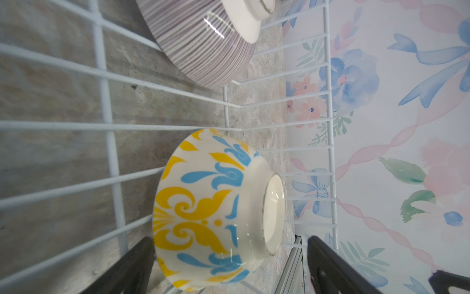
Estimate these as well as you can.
For the jaws to point directly at the yellow-blue floral bowl near (208, 203), the camera frame direction is up.
Compared with the fingertips, the yellow-blue floral bowl near (208, 203) sits off to the side by 0.5 inches left.
Along the tool axis, the yellow-blue floral bowl near (208, 203) sits beyond the tool tip by 0.4 inches.
